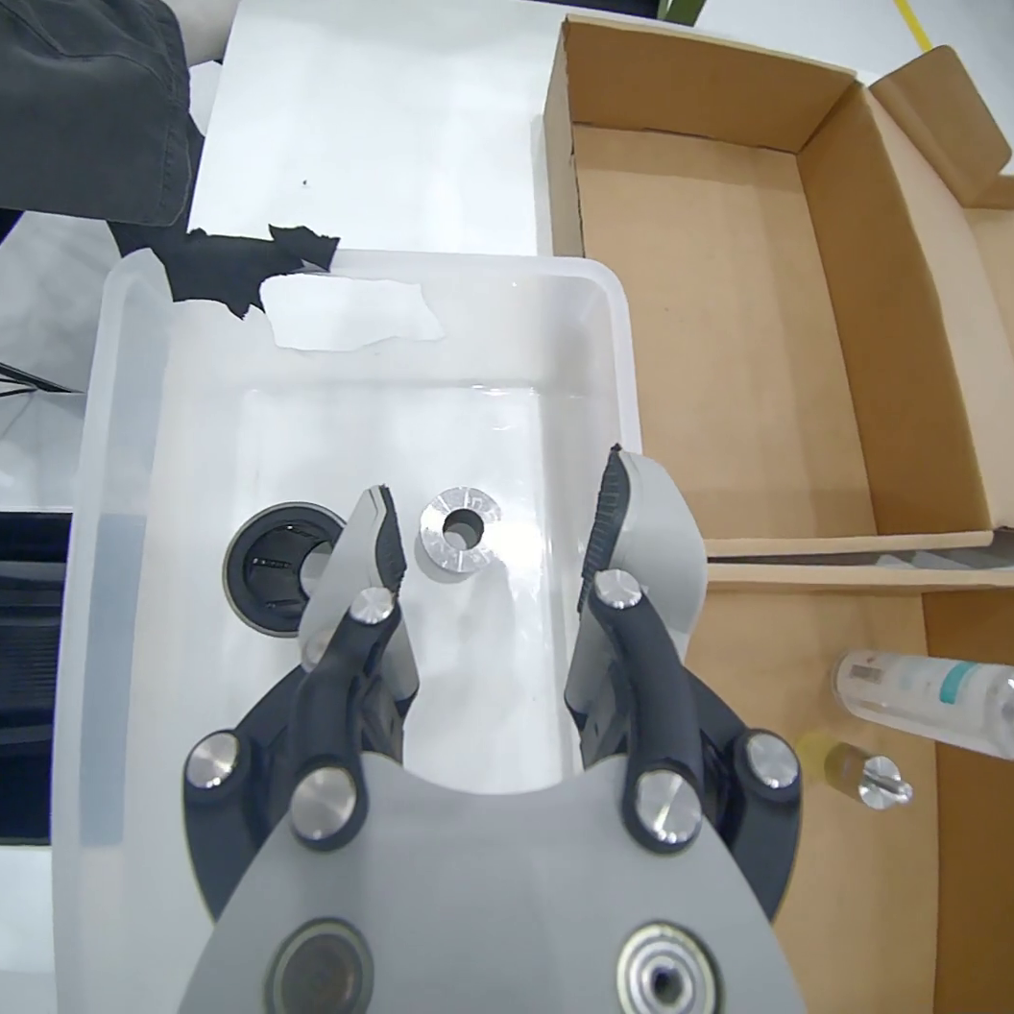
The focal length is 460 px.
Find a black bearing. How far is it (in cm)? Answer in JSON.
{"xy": [270, 567], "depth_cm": 19.9}
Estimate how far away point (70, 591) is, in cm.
14.0
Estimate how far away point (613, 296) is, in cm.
18.8
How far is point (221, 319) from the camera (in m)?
0.198
